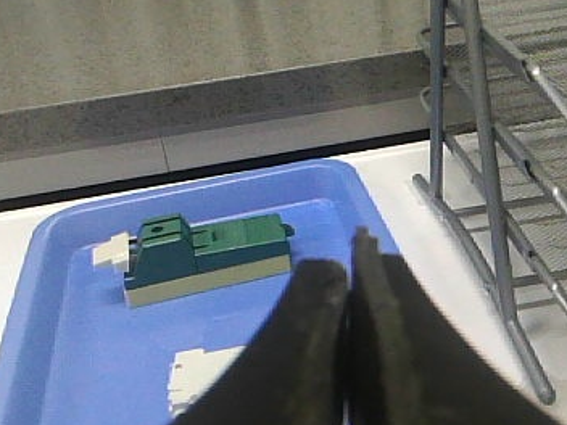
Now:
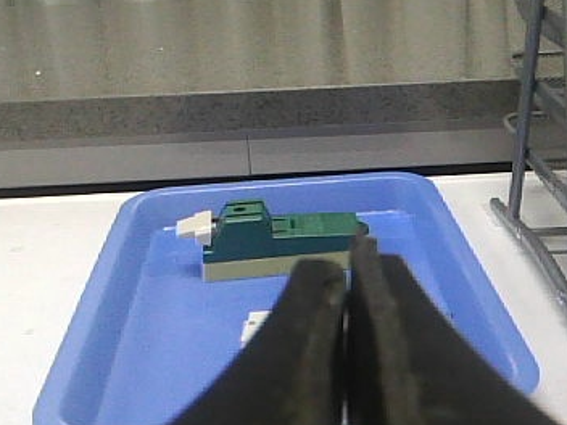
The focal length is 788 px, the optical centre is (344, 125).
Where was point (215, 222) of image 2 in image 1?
[133, 244]
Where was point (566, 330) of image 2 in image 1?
[493, 321]
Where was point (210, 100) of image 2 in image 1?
[115, 103]
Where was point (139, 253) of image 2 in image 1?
[57, 283]
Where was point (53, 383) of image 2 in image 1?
out of view
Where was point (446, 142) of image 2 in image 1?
[366, 117]
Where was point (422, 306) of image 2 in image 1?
on the gripper
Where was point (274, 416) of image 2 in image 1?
on the gripper
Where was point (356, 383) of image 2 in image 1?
on the gripper
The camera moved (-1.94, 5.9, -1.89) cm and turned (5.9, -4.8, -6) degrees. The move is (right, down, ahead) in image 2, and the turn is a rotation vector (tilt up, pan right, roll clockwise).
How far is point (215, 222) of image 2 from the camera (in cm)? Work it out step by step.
In image 1: (133, 244)
Lens distortion: small
With the camera's turn undone = (133, 244) rotated by (-5.9, 4.8, 6) degrees = (183, 306)
Disparity in y = 306 - 222 = 84 px
Pixels from centre = 306 - 125 = 181 px
Depth = (focal length * move down - pixels from centre * move ahead) / disparity = (788 * 5.9 - 181 * (-1.89)) / 84 = (4649.2 - (-342.09)) / 84 = 4991.29 / 84 = 59.4 cm
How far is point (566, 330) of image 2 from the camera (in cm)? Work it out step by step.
In image 1: (493, 321)
Lens distortion: small
With the camera's turn undone = (493, 321) rotated by (-5.9, 4.8, 6) degrees = (542, 433)
Disparity in y = 433 - 330 = 103 px
Pixels from centre = 433 - 125 = 308 px
Depth = (focal length * move down - pixels from centre * move ahead) / disparity = (788 * 5.9 - 308 * (-1.89)) / 103 = (4649.2 - (-582.12)) / 103 = 5231.32 / 103 = 50.8 cm
